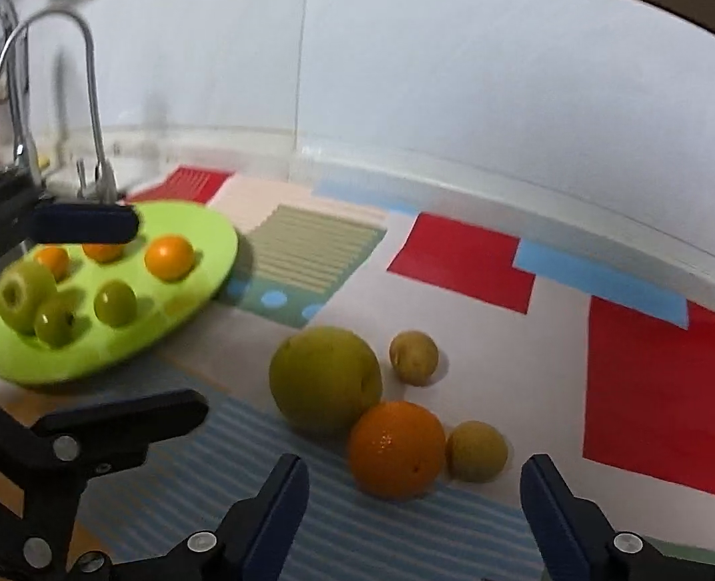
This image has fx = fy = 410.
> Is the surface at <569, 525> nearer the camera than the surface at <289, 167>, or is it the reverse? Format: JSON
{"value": "surface at <569, 525>"}
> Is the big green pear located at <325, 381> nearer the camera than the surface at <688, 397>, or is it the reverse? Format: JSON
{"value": "big green pear located at <325, 381>"}
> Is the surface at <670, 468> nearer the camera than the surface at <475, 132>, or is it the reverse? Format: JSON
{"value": "surface at <670, 468>"}
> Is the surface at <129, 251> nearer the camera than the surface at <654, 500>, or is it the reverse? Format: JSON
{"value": "surface at <654, 500>"}
